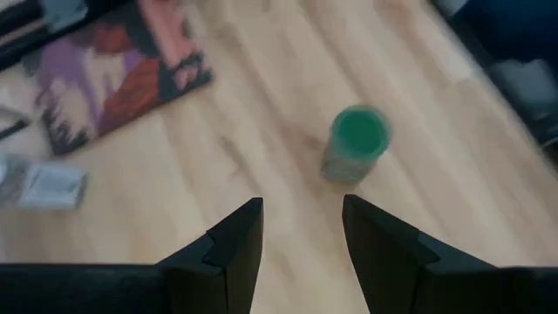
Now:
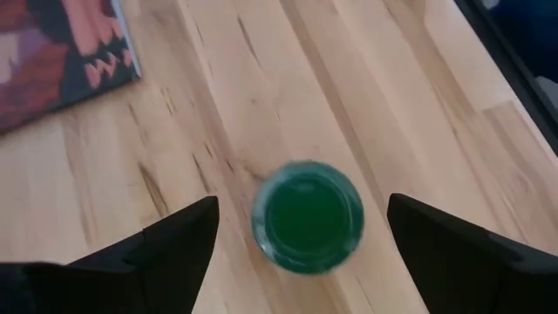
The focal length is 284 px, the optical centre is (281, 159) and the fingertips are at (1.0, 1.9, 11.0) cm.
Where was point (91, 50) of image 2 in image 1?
[177, 62]
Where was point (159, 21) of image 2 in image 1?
[221, 37]
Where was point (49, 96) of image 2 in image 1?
[150, 97]
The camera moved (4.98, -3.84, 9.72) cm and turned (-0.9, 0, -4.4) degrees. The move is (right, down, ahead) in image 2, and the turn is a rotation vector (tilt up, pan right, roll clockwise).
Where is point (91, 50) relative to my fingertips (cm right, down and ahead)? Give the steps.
Match in image 1: (177, 62)
Lens distortion: small
Without the rotation = (177, 62) rotated by (0.9, 0, 4.4) degrees = (184, 49)
Parallax in x = 184 - 91 = 93 px
Pixels from centre = 184 - 281 = -97 px
Depth = (focal length · move right - pixels from centre · move ahead) / parallax = (284 · 4.98 - (-97) · 9.72) / 93 = (1414.32 - (-942.84)) / 93 = 2357.16 / 93 = 25.3 cm
Right of the camera ≈ -17.1 cm
Down from the camera ≈ -9.9 cm
Offset = (right, down, depth) - fingertips = (-17.1, -9.9, 25.3) - (1.0, 1.9, 11.0) = (-18.1, -11.8, 14.3) cm
Between the fingers? no
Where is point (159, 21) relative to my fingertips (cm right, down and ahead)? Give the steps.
Match in image 1: (221, 37)
Lens distortion: small
Without the rotation = (221, 37) rotated by (0.9, 0, 4.4) degrees = (230, 27)
Parallax in x = 230 - 159 = 71 px
Pixels from centre = 230 - 281 = -51 px
Depth = (focal length · move right - pixels from centre · move ahead) / parallax = (284 · 4.98 - (-51) · 9.72) / 71 = (1414.32 - (-495.72)) / 71 = 1910.04 / 71 = 26.9 cm
Right of the camera ≈ -11.6 cm
Down from the camera ≈ -13.3 cm
Offset = (right, down, depth) - fingertips = (-11.6, -13.3, 26.9) - (1.0, 1.9, 11.0) = (-12.6, -15.2, 15.9) cm
Between the fingers? no
